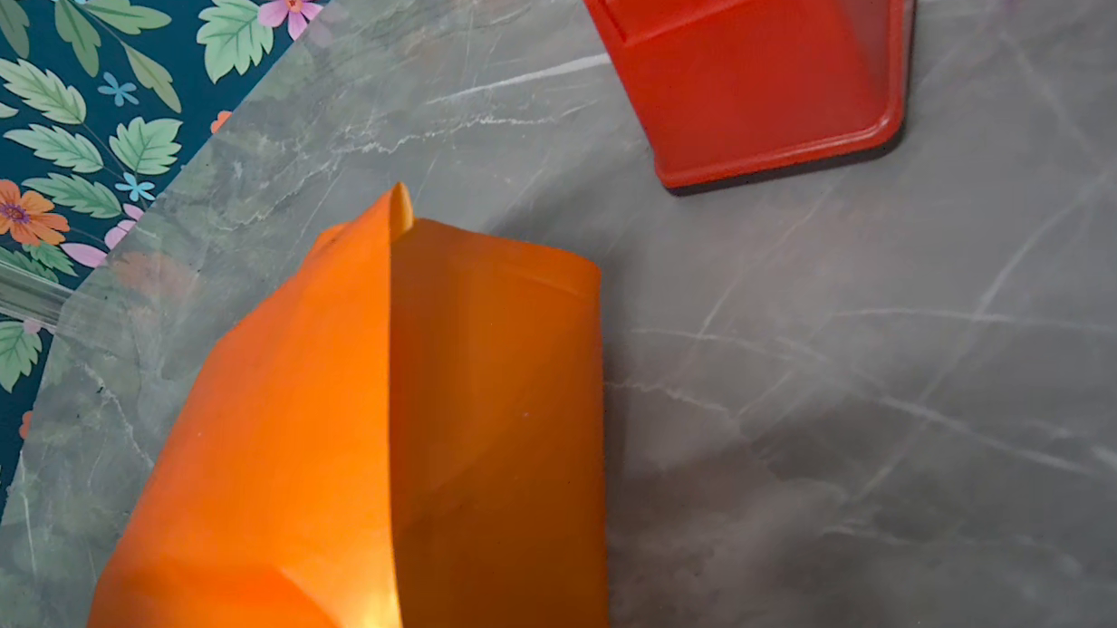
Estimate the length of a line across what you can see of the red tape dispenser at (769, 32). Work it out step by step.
Actual size ≈ 7.1 cm
Opposite edges: (598, 32), (912, 32)
Size in the image = 912 − 598 = 314 px
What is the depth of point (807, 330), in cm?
14.6
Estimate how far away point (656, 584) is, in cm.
15.0
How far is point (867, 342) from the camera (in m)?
0.14
